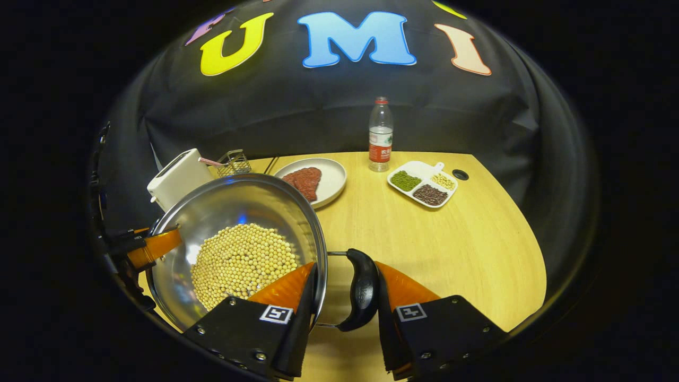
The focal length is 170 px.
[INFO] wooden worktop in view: yes
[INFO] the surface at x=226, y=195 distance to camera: 20.9 centimetres
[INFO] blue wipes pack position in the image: no blue wipes pack in this image
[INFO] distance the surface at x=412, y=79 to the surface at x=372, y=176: 36.8 centimetres
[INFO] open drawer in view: no
